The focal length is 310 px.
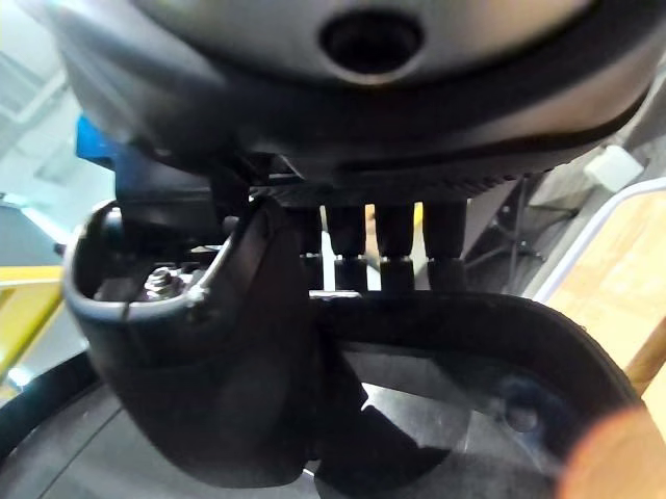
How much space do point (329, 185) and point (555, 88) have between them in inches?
1.99

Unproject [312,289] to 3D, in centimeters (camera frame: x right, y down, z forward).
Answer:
(-1.0, 1.3, 11.3)

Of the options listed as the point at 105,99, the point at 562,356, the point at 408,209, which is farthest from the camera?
the point at 408,209

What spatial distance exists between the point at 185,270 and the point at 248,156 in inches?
0.99

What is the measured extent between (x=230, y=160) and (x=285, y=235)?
2.1 cm

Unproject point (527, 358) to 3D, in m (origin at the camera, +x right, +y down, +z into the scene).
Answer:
(0.046, 0.026, 0.078)

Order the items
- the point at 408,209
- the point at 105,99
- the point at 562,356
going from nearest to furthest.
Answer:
the point at 105,99, the point at 562,356, the point at 408,209

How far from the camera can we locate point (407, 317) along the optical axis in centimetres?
9.3

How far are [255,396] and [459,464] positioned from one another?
4.8 centimetres

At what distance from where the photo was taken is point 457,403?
0.251 feet

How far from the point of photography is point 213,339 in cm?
5.5

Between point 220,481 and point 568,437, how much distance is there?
0.078 meters

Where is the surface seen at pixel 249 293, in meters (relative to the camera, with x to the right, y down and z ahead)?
(-0.018, 0.008, 0.062)

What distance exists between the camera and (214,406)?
0.203 feet

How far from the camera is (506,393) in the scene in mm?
74

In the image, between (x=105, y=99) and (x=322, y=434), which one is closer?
(x=105, y=99)

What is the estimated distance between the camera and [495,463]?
6.8cm

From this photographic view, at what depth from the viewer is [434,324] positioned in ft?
0.293

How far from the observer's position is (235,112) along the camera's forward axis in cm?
5.0

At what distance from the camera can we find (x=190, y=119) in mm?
52

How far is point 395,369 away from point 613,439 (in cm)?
4.7

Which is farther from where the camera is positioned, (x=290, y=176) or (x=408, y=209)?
(x=408, y=209)

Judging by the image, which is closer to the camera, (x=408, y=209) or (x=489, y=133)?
(x=489, y=133)
